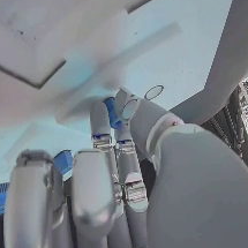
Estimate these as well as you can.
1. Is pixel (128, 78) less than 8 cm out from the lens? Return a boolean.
false
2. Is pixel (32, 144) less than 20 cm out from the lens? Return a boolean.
true
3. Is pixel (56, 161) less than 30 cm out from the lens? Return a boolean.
true
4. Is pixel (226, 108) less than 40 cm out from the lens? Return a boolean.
false
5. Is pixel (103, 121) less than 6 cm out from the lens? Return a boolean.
false
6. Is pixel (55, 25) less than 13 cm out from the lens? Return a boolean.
true
